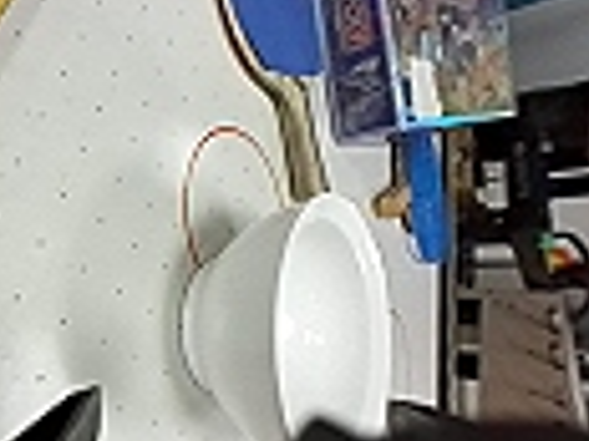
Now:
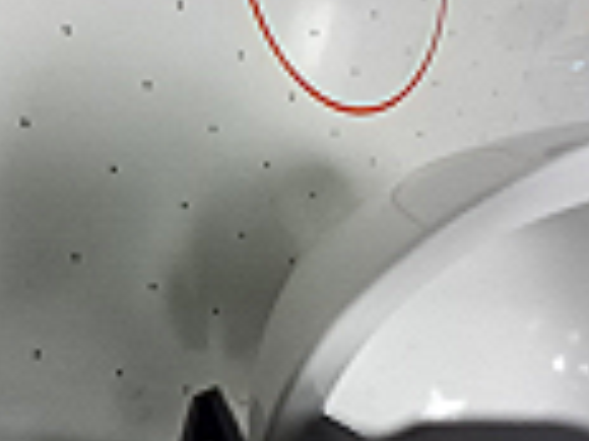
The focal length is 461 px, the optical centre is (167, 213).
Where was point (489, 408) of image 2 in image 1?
out of view
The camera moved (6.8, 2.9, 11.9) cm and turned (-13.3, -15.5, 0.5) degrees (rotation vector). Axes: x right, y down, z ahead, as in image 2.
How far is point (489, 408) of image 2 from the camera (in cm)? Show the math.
Match in image 1: out of view, so can't triangulate
Depth by eye ≈ 16.0 cm
